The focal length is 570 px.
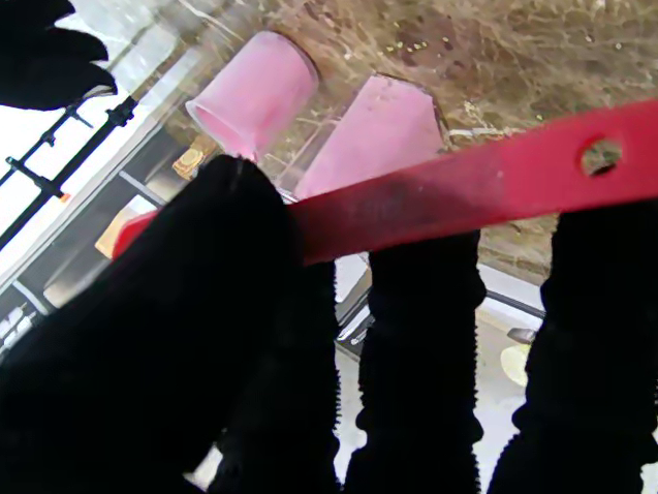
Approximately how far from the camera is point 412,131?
1.133ft

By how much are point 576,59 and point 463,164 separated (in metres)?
0.19

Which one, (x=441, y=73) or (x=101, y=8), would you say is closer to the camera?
(x=441, y=73)

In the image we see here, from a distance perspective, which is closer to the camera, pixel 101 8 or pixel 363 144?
pixel 363 144

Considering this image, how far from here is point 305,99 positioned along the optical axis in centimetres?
41.3

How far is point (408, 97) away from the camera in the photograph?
342 mm

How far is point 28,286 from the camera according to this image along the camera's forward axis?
948 mm

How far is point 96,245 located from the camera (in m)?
0.98

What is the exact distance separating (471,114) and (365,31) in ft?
0.25

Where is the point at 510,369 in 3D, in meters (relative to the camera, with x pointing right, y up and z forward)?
(0.157, -0.105, 0.466)

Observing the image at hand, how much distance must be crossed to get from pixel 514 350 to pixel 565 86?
276mm

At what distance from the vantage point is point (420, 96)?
34.3cm

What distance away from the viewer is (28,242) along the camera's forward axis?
3.193 ft

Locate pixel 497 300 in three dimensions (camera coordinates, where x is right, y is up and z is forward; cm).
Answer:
(16.2, -5.1, 52.5)

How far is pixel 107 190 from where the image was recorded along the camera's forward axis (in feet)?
3.28

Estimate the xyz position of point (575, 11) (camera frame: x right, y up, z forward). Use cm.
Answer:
(10.1, 9.5, 22.6)

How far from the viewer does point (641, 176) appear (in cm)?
8.4

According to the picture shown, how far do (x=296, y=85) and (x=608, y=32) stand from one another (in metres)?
0.22

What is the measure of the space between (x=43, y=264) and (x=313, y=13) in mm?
777

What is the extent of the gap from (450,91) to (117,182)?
80.3cm
